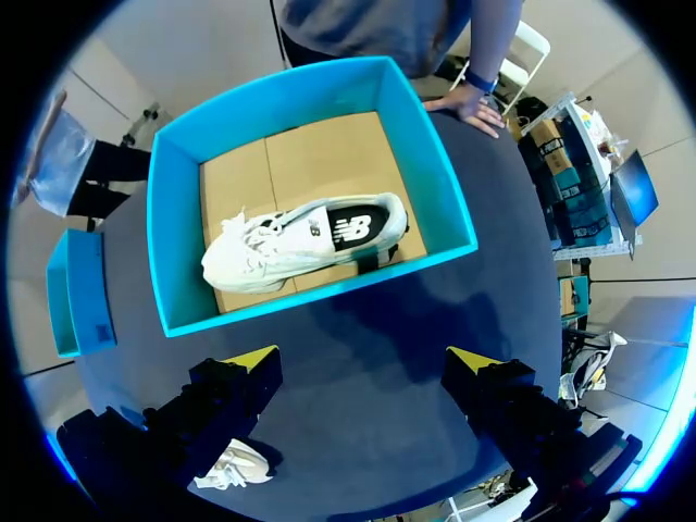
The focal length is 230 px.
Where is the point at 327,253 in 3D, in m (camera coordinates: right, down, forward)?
(-0.037, -0.014, 0.239)

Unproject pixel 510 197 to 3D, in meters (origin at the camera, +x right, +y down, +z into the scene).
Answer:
(0.300, -0.143, 0.381)

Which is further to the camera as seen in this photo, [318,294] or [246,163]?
[246,163]

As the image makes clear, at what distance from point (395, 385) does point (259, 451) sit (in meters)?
0.32

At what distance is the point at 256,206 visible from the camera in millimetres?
335

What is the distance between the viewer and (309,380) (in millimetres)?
335

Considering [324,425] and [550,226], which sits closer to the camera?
[324,425]

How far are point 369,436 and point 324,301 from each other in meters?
0.27

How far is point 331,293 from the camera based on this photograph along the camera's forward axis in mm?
206

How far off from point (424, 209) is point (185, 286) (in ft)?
1.19

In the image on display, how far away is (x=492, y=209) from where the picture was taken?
1.231ft

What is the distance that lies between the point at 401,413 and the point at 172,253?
447 millimetres

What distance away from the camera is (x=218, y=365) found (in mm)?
71

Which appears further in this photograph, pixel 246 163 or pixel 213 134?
pixel 246 163

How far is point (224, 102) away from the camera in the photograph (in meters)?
0.21

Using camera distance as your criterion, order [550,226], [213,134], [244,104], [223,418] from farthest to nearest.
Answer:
[550,226] → [213,134] → [244,104] → [223,418]

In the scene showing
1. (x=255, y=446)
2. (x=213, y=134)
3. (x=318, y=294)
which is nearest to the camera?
(x=318, y=294)

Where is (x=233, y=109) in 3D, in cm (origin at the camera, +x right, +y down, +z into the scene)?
(-19.2, -23.3, 23.6)

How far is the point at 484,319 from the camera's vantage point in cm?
36.5

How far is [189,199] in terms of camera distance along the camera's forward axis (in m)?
0.29

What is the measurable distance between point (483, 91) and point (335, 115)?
0.966ft

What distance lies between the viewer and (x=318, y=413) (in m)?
0.33

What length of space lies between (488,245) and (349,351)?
12.00 inches
